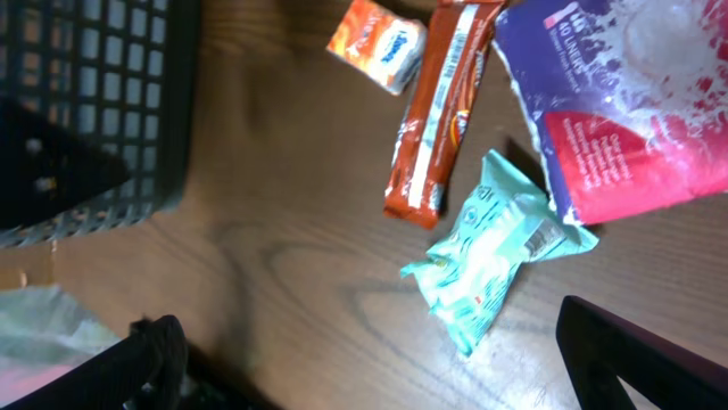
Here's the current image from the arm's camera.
what move, relative to the hand itself, reaches the orange packet seen at (378, 40)
Give it in centimeters. Answer: right 1.2 cm, up 6.8 cm and forward 23.5 cm
